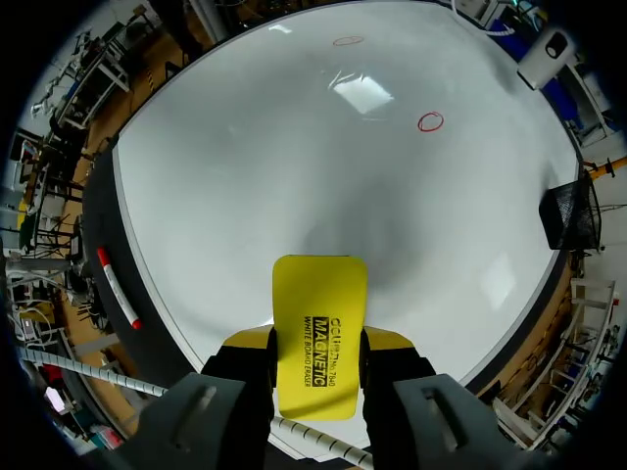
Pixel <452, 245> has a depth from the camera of 0.16 m.
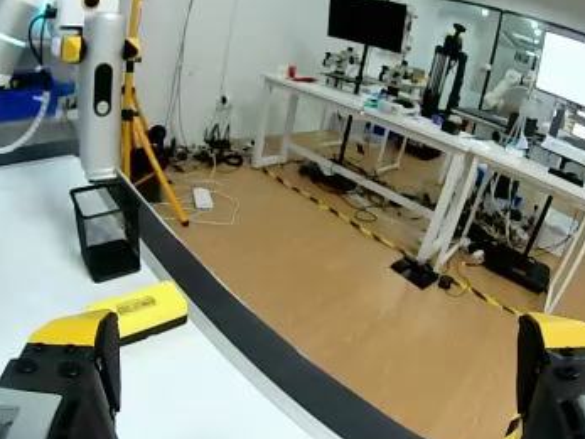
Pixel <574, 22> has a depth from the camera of 3.34 m.
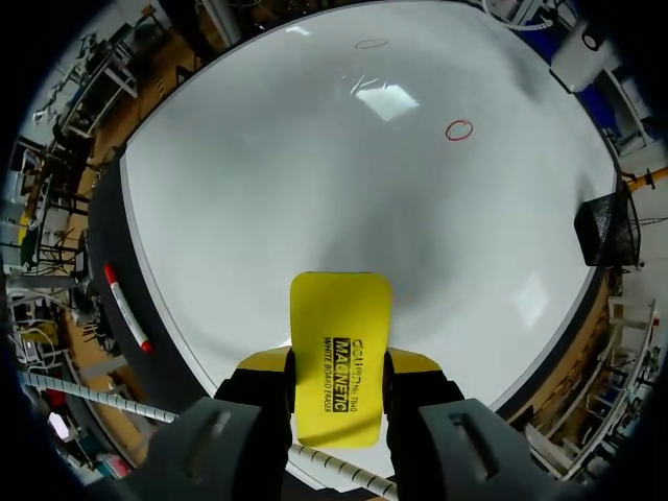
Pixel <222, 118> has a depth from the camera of 0.18 m.
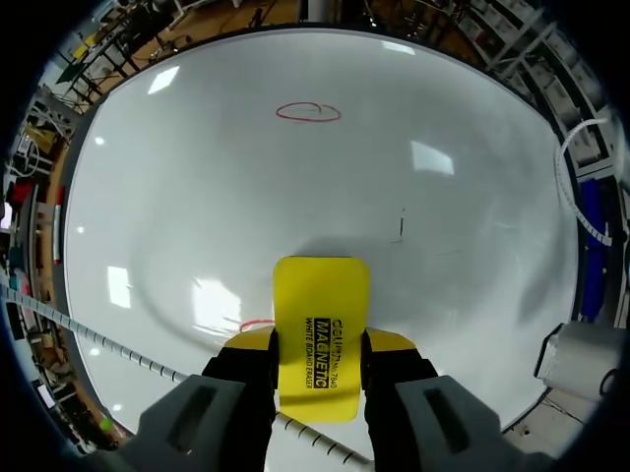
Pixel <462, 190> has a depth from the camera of 0.14 m.
